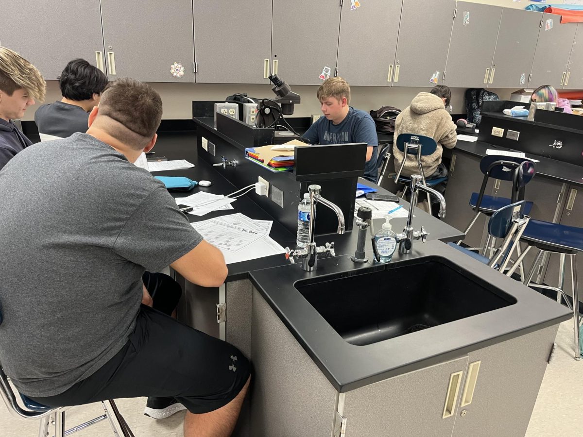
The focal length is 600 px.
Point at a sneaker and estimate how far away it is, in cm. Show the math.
Pixel: (162, 407)
Edge pixels: (144, 410), (185, 407)
Span in the image = √((185 - 144)² + (410 - 407)²) = 41 px
True span ≈ 17.0 cm
Distance = focal length × true span / span in the image = 600 × 17.0 / 41 = 248.8 cm
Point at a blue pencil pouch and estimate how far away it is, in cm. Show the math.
Pixel: (177, 183)
Edge pixels: (154, 176), (197, 184)
Span in the image = √((197 - 154)² + (184 - 176)²) = 44 px
True span ≈ 20.3 cm
Distance = focal length × true span / span in the image = 600 × 20.3 / 44 = 276.8 cm
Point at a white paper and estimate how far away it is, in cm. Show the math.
Pixel: (169, 165)
Edge pixels: (147, 166), (193, 163)
Span in the image = √((193 - 147)² + (166 - 163)²) = 46 px
True span ≈ 24.4 cm
Distance = focal length × true span / span in the image = 600 × 24.4 / 46 = 318.3 cm
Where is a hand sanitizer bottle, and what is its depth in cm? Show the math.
Pixel: (385, 241)
Edge pixels: (385, 262), (386, 215)
Span in the image = √((386 - 385)² + (262 - 215)²) = 47 px
True span ≈ 16.0 cm
Distance = focal length × true span / span in the image = 600 × 16.0 / 47 = 204.3 cm
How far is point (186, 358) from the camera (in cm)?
194.4
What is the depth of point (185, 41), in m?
3.76
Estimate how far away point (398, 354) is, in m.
1.69
